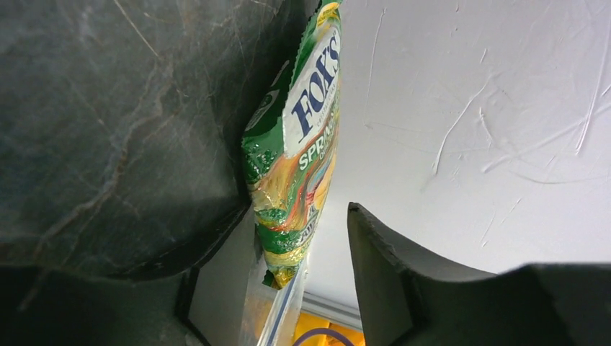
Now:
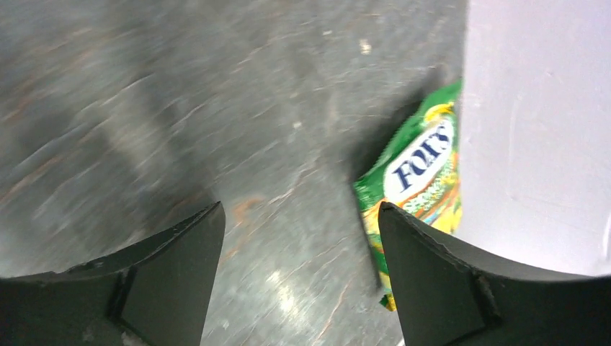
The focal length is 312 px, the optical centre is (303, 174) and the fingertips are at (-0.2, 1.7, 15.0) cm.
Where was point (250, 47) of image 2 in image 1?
out of view
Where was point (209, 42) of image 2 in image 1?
out of view
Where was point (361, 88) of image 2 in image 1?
out of view
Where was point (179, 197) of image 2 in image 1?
out of view
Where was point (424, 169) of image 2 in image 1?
[322, 102]
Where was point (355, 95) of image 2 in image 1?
out of view
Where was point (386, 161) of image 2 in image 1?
[285, 92]
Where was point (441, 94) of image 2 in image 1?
out of view
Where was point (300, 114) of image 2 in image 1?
out of view
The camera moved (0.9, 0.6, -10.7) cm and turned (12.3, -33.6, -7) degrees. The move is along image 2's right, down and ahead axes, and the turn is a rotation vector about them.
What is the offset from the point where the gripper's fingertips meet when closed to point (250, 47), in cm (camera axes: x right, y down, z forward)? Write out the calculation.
Match in image 1: out of view, so can't triangulate
Depth by eye ≈ 14.4 cm
Right of the camera = (x − centre x) × depth / focal length = (250 − 303) × 14.4 / 312 = -2.4 cm
Down from the camera = (y − centre y) × depth / focal length = (47 − 174) × 14.4 / 312 = -5.9 cm
Offset = (right, down, depth) − fingertips = (-2.4, -5.9, 14.4) − (-0.2, 1.7, 15.0) = (-2.2, -7.6, -0.6) cm
Would closing now pinch that exact spot? no
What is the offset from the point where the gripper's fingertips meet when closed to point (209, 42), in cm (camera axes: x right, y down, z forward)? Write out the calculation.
Match in image 1: out of view, so can't triangulate
Depth by eye ≈ 13.1 cm
Right of the camera = (x − centre x) × depth / focal length = (209 − 303) × 13.1 / 312 = -3.9 cm
Down from the camera = (y − centre y) × depth / focal length = (42 − 174) × 13.1 / 312 = -5.5 cm
Offset = (right, down, depth) − fingertips = (-3.9, -5.5, 13.1) − (-0.2, 1.7, 15.0) = (-3.7, -7.2, -1.9) cm
Would closing now pinch that exact spot? no
